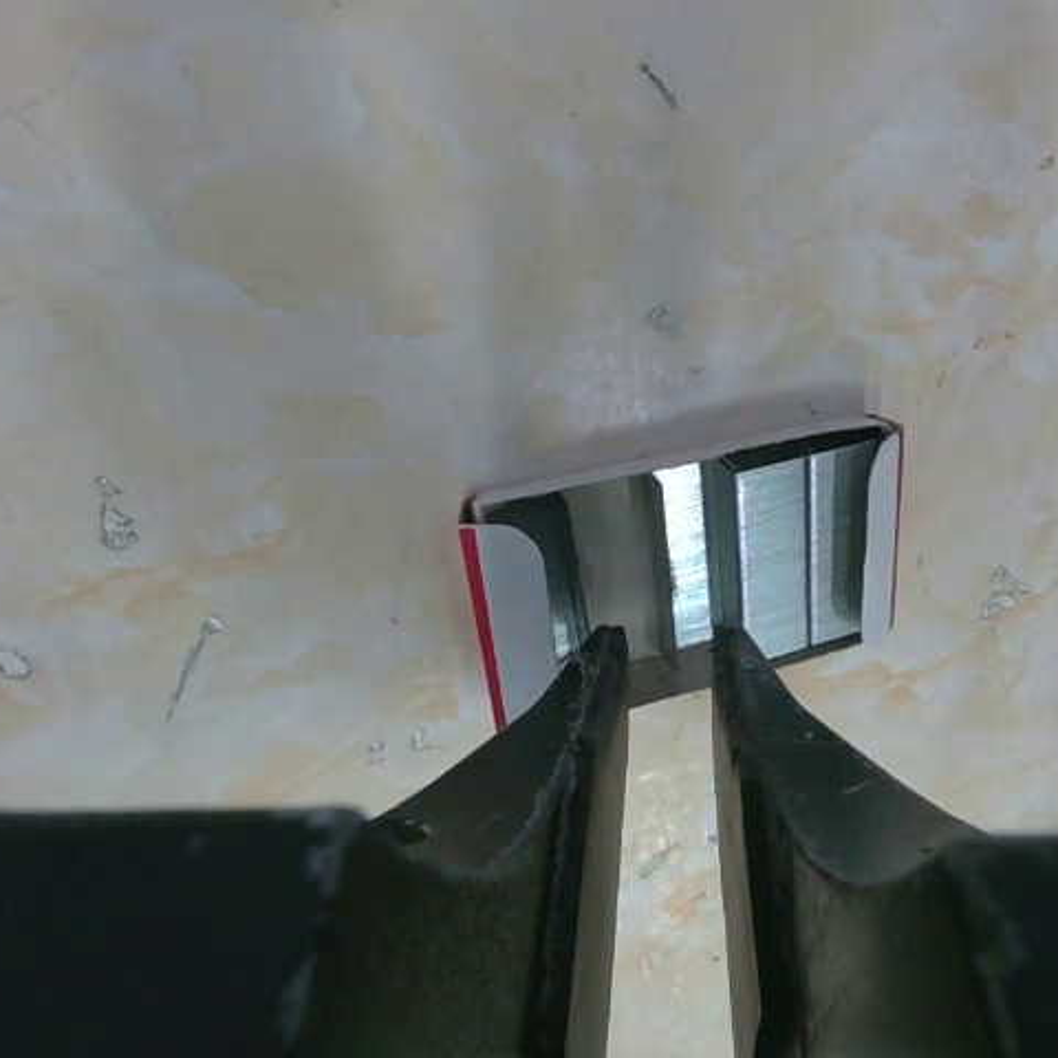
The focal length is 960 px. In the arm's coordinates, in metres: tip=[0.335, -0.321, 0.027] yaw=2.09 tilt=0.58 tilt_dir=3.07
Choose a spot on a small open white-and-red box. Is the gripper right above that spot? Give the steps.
Small open white-and-red box: pixel (516, 596)
Where the gripper would land: (654, 633)
Offset right in the picture: about -0.023 m
Offset up in the picture: about 0.011 m
Picture right, in the arm's axes = (cos(yaw), sin(yaw)) = (cos(2.09), sin(2.09)) = (-0.496, 0.868)
Picture up, in the arm's axes = (-sin(yaw), cos(yaw)) = (-0.868, -0.496)
Move = offset right * picture right + offset up * picture up = -0.023 * (-0.496, 0.868) + 0.011 * (-0.868, -0.496) = (0.002, -0.025) m
Target = tip + move = (0.335, -0.321) + (0.002, -0.025) = (0.337, -0.346) m
Length of the move = sqrt(0.002^2 + (-0.025)^2) = 0.025 m
Lined up (within 0.02 m)? 0.025 >= 0.02, so no
